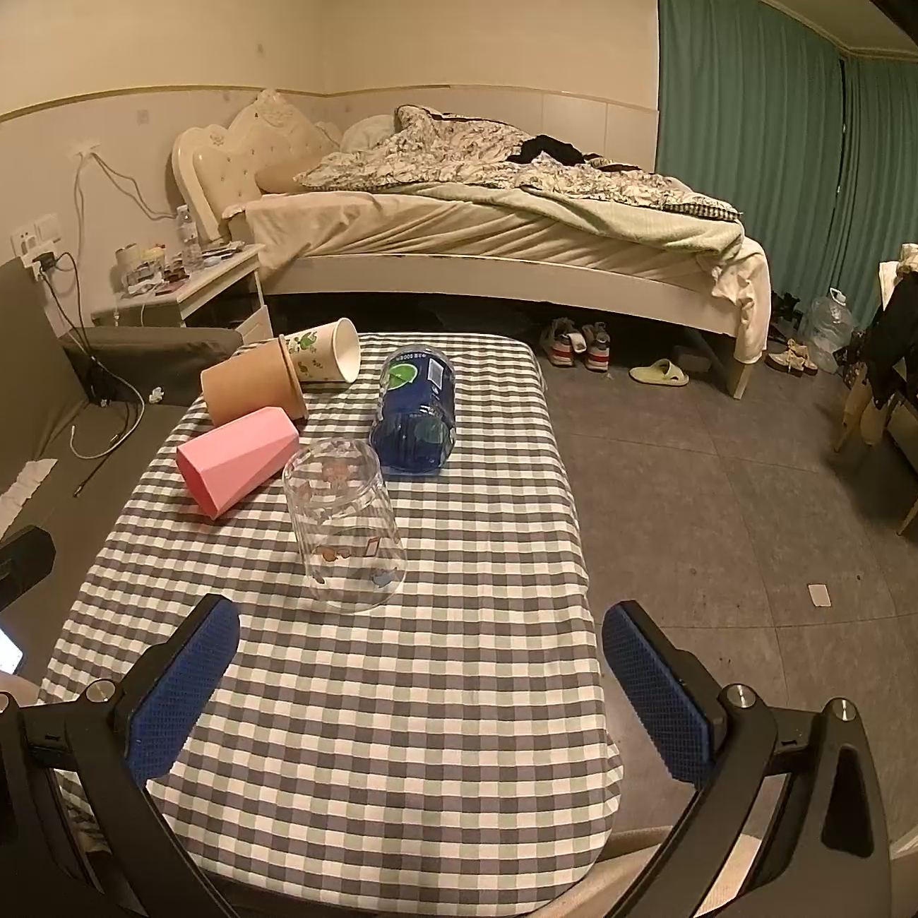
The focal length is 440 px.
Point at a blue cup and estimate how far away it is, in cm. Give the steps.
Pixel: (416, 409)
Edges: (376, 410), (455, 410)
Size in the image = 455 - 376 = 79 px
Actual size ~ 6.3 cm
Distance = focal length * actual size / size in the image = 440 * 6.3 / 79 = 35.1 cm
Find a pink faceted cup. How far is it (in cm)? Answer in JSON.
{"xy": [236, 460], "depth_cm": 31.1}
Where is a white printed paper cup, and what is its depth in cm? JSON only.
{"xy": [324, 350], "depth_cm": 42.1}
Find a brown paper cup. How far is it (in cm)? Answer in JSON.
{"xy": [255, 387], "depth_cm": 36.0}
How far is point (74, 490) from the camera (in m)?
0.639
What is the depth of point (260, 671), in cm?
23.9
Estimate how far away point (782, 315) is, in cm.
211.8
